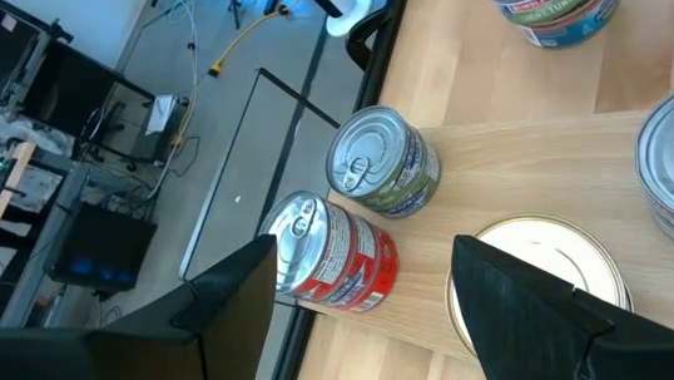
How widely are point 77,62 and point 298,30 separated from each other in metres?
1.59

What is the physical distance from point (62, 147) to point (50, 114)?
2.222 ft

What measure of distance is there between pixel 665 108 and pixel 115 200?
9.950ft

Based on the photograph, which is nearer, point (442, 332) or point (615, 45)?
point (442, 332)

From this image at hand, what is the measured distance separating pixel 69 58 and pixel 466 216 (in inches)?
123.43

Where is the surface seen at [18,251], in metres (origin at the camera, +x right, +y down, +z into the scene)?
(-1.872, 0.360, 2.302)

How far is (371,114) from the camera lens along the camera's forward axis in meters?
0.36

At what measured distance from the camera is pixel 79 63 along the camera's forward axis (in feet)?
8.99

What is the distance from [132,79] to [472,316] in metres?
4.68

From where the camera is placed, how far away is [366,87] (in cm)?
52.0

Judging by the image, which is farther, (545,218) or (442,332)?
(442,332)

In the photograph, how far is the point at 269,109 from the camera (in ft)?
7.48

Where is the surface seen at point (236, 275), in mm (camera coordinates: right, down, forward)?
(-20, 17, 79)

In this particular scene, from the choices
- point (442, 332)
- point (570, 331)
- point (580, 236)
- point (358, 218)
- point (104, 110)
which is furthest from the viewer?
point (104, 110)

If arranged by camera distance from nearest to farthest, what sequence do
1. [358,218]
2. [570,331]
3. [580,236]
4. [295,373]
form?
1. [570,331]
2. [580,236]
3. [358,218]
4. [295,373]

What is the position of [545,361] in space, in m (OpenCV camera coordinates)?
(0.034, 0.028, 0.068)

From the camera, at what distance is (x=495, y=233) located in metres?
0.23

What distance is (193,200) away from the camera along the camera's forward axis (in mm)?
2446

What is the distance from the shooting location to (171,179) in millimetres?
2748

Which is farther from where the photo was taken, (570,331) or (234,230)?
(234,230)

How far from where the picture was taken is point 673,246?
0.25m

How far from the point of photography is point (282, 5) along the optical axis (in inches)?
104.23
